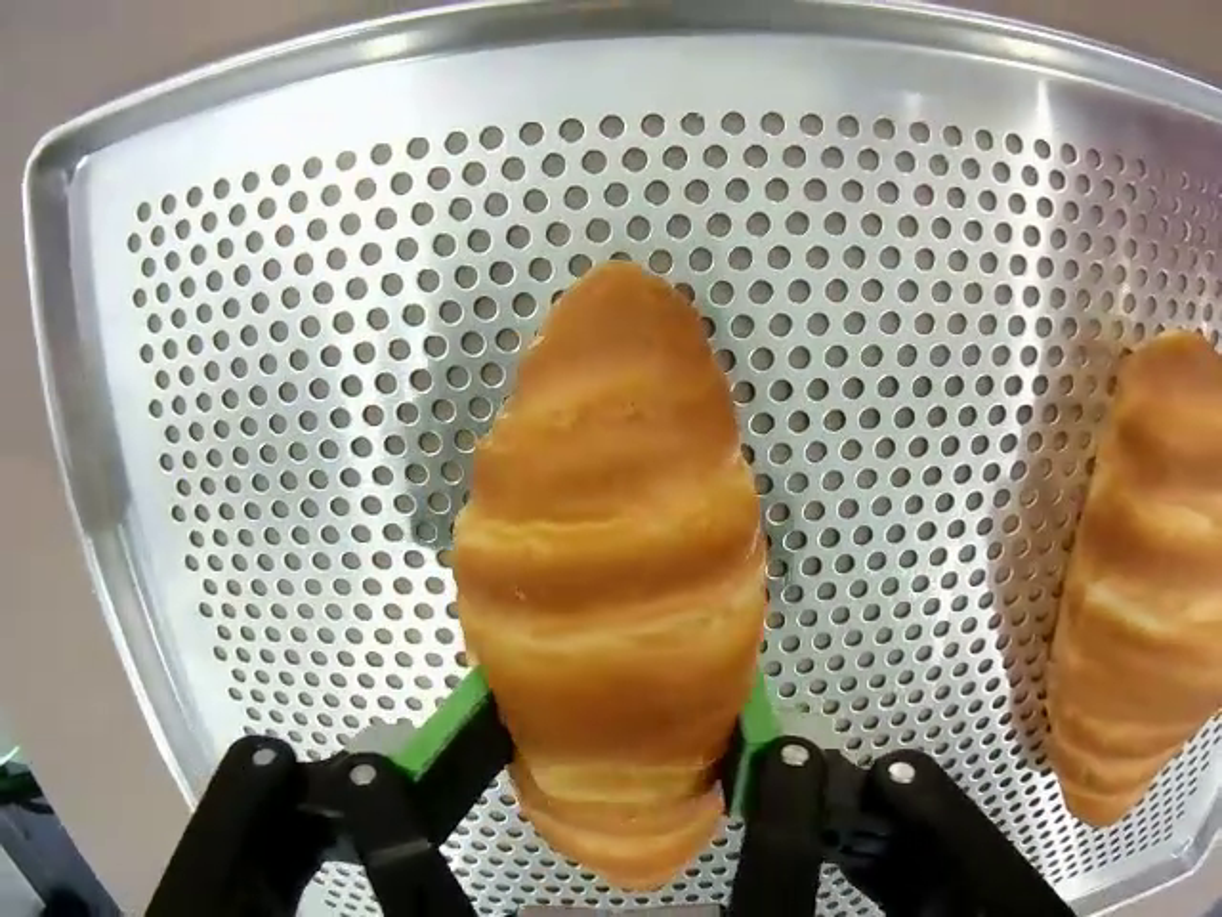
Before I pick it up, is the croissant near (608, 543) wider than 100 mm?
A. Yes
B. No

B

What's the 3D distance the perforated tray near (923, 214) to the croissant near (608, 543)?
A. 200 mm
B. 96 mm
C. 46 mm
D. 22 mm

B

What's the range from the camera to the perforated tray near (923, 214)?
A. 66 mm
B. 256 mm
C. 503 mm
D. 130 mm

D

Give me the range from the camera to the croissant near (608, 543).
A. 108 mm
B. 208 mm

A

